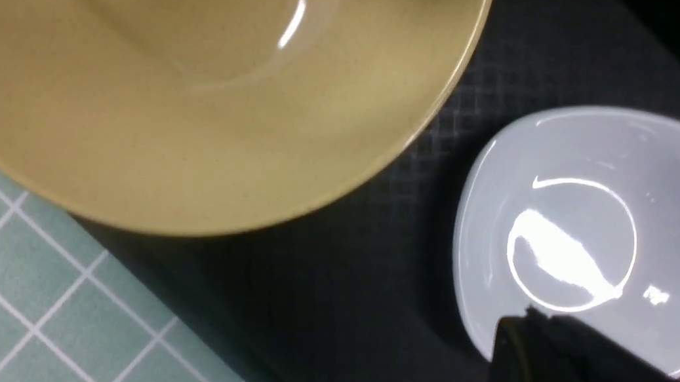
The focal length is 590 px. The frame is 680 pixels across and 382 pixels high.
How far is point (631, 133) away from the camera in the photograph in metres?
0.28

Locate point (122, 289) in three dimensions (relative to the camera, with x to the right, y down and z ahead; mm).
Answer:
(-111, 50, 300)

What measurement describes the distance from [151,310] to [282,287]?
0.07 m

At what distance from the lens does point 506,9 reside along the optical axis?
305 millimetres

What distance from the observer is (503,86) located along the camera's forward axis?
30.5 centimetres

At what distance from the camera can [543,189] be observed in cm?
30.0

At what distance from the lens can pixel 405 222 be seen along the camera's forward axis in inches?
11.96

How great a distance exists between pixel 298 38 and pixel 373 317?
0.470 ft

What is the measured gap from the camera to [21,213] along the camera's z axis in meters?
0.30

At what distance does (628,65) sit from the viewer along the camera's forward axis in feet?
1.01

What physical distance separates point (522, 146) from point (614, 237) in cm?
7.2

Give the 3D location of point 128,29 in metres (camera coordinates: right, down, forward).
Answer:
(-0.096, -0.074, 0.271)

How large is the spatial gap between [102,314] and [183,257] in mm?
51

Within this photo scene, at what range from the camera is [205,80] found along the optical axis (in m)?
0.27

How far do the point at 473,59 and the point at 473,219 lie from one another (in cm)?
8.2

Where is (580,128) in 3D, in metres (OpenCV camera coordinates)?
(0.113, -0.029, 0.286)

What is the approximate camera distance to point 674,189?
0.29 meters

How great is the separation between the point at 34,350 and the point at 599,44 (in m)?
0.33
